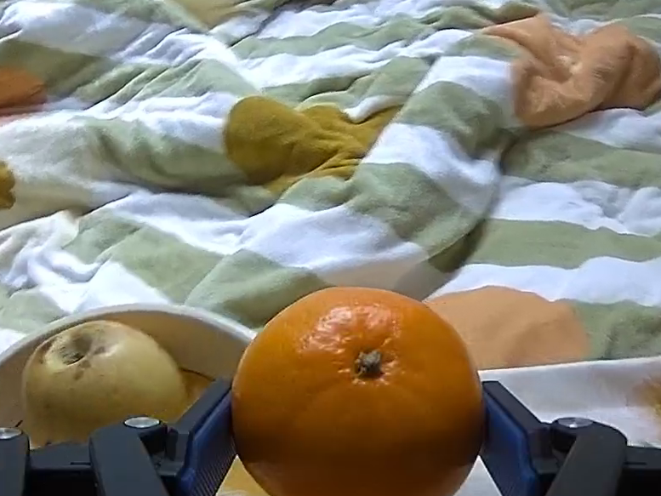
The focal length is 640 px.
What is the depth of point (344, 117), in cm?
71.0
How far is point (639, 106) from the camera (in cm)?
68.9
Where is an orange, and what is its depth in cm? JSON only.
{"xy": [356, 396], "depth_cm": 11.1}
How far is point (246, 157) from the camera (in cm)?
64.7
